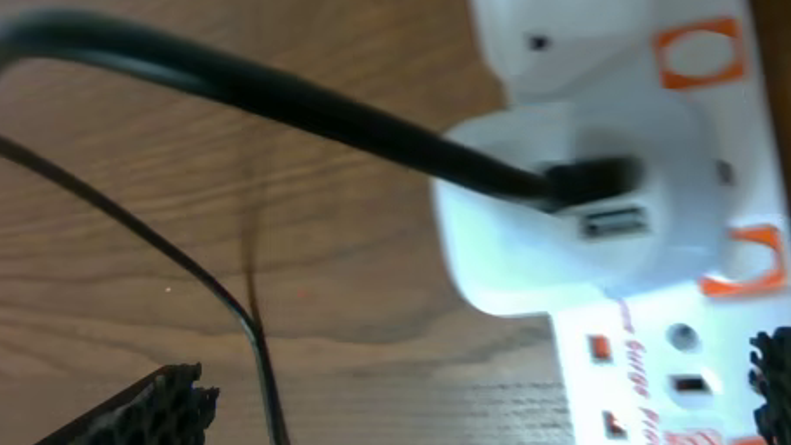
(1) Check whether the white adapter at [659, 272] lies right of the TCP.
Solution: Yes.
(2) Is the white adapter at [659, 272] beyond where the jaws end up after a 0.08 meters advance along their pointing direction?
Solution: No.
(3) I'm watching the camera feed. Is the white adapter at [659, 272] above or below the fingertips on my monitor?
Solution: Above.
